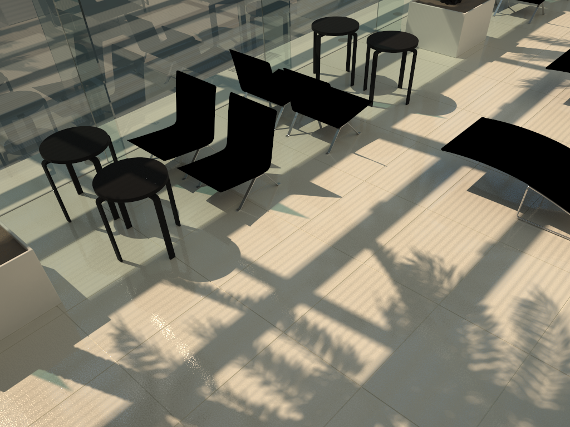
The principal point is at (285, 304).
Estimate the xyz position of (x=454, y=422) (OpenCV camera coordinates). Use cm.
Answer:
(123, 86, 351)

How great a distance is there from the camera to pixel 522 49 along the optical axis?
8.02 meters

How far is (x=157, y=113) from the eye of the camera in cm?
623

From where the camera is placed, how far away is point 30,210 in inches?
214

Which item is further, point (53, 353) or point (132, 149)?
point (132, 149)

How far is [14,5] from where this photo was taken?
14.8ft

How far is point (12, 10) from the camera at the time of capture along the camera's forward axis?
453 centimetres

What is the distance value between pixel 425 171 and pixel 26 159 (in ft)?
14.7

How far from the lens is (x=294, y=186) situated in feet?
18.3

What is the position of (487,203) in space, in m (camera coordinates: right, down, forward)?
(2.19, -1.08, 5.24)

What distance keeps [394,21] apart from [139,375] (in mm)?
7759

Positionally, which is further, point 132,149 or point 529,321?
point 132,149

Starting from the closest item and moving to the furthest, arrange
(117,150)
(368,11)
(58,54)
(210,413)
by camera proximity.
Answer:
(210,413)
(58,54)
(117,150)
(368,11)

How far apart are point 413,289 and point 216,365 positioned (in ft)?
6.23

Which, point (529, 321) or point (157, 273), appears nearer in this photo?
point (529, 321)

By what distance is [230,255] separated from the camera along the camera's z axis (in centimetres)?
482

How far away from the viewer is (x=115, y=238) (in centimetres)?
505

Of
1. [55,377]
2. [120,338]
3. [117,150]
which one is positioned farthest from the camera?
[117,150]

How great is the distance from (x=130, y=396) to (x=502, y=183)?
4.55 meters

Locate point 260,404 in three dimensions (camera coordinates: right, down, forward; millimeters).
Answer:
(-187, 763, 3669)

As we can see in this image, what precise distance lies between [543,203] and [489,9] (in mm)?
4594

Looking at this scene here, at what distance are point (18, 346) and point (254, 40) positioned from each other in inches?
206

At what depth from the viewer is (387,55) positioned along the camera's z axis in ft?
26.3
